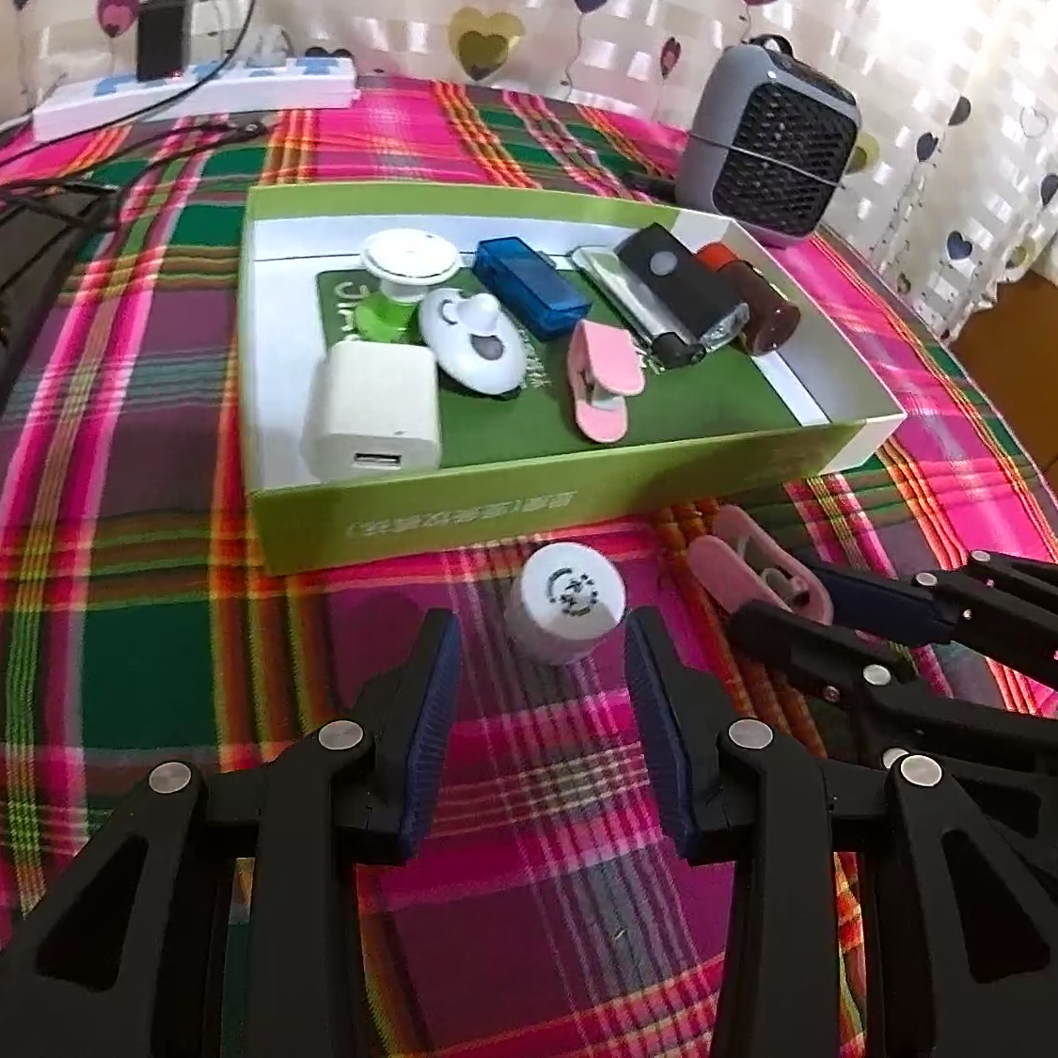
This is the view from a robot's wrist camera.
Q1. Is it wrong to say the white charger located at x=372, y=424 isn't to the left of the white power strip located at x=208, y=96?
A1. no

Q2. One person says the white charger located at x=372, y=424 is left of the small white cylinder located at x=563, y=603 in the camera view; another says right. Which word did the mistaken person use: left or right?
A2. right

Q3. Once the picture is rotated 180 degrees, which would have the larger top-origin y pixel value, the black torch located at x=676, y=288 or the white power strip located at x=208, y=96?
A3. the white power strip

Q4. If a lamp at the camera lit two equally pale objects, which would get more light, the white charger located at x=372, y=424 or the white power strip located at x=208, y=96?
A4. the white charger

